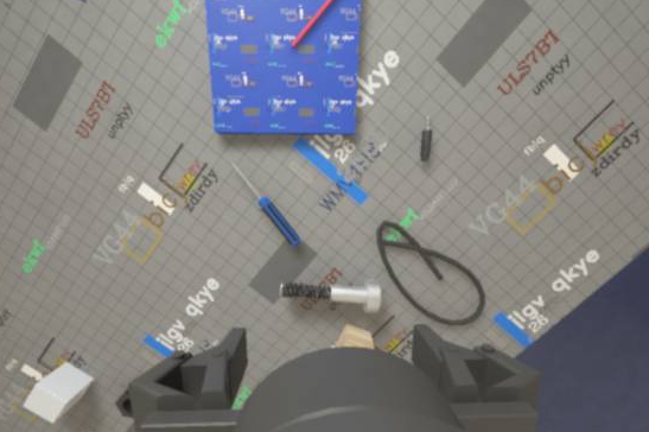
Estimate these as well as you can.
**Is the gripper more to the left than the plug is?
a. No b. Yes**
b

**need to line up on the screwdriver, how much each way
a. right 0.051 m, then down 0.048 m b. left 0.051 m, then down 0.048 m c. left 0.051 m, then up 0.048 m d. right 0.051 m, then up 0.048 m**
c

**How much do I need to move up or down, in my own frame, to center the gripper on the block at x=58, y=392?
a. up 0.177 m b. down 0.177 m**
b

